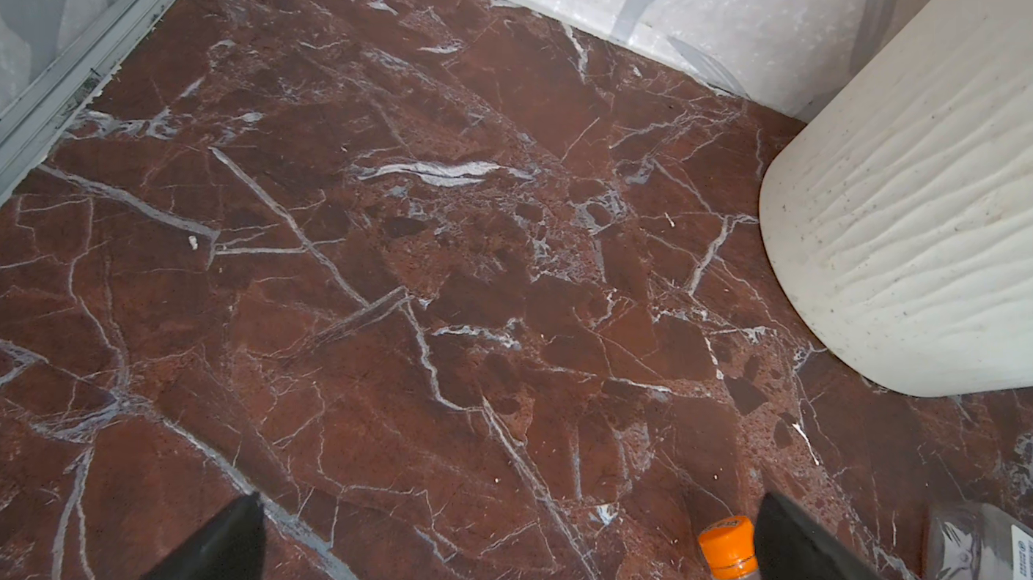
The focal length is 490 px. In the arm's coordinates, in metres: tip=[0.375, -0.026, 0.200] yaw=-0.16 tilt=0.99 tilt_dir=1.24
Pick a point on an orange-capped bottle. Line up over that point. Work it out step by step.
Orange-capped bottle: at (732, 575)
Going straight down, the gripper lands at: (410, 534)
Error right in the picture ≈ 0.160 m
Error up in the picture ≈ -0.019 m
Picture right, in the arm's axes = (cos(yaw), sin(yaw)) = (cos(-0.16), sin(-0.16)) = (0.987, -0.159)
Picture up, in the arm's axes = (-sin(yaw), cos(yaw)) = (0.159, 0.987)
Move = error right × picture right + error up × picture up = 0.160 × (0.987, -0.159) + (-0.019) × (0.159, 0.987) = (0.155, -0.044) m
Goal = tip + move = (0.375, -0.026) + (0.155, -0.044) = (0.530, -0.070) m
Distance to move = √(0.155² + (-0.044)²) = 0.161 m
Lined up to begin with (within 0.02 m)? 0.161 ≥ 0.02, so no
